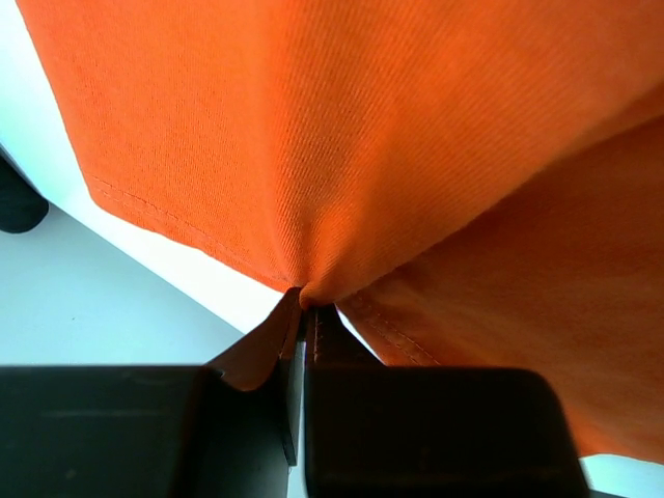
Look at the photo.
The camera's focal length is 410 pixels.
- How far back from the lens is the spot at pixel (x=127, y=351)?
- 36.4 centimetres
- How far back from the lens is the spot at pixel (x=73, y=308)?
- 36.3 centimetres
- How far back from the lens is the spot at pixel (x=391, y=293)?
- 12.0 centimetres
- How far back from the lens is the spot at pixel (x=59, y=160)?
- 22.1 centimetres
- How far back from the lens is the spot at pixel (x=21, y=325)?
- 35.1 centimetres
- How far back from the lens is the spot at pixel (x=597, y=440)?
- 12.0 centimetres
